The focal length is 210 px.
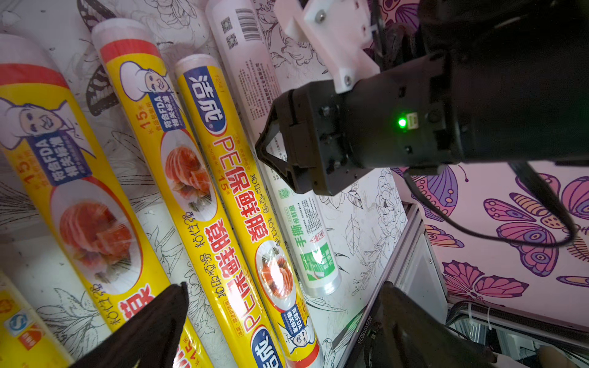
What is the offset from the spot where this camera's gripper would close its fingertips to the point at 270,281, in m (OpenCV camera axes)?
(-0.014, 0.038, 0.097)

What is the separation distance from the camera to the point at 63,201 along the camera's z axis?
11.4cm

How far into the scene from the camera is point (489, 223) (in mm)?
414

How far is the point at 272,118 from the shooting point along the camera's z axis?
15.0 cm

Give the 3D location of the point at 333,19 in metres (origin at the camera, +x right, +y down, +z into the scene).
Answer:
(0.031, -0.095, 0.130)

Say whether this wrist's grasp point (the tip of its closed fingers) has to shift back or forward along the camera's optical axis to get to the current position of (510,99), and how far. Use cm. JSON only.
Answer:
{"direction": "back", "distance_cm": 2.3}

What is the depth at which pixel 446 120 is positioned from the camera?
0.088 meters

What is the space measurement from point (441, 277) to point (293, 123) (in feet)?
2.095

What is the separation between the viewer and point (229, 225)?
176 millimetres

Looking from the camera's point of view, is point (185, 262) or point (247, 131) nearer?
point (185, 262)

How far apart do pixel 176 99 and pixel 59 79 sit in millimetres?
63

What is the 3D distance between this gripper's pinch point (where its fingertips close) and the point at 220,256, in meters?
0.084

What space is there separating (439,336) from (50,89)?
0.696 feet

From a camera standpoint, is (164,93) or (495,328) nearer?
(164,93)

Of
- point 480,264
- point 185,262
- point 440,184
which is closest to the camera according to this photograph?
point 185,262

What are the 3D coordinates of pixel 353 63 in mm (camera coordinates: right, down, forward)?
(42, -68, 127)

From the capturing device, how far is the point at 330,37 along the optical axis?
0.423ft

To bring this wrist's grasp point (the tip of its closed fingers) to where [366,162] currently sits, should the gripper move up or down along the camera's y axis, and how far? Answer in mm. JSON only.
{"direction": "up", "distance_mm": 60}

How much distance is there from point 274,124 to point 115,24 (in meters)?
0.119

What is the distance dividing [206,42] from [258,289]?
0.232 m

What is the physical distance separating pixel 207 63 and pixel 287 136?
100 millimetres

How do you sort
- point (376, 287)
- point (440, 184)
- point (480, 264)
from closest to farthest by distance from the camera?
1. point (376, 287)
2. point (440, 184)
3. point (480, 264)

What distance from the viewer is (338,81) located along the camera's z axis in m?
0.123

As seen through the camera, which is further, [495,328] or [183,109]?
[495,328]

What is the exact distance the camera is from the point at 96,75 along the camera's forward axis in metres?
0.151

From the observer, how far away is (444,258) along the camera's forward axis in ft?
1.682

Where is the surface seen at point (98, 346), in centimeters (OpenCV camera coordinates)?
(-5.0, 4.2, 5.5)
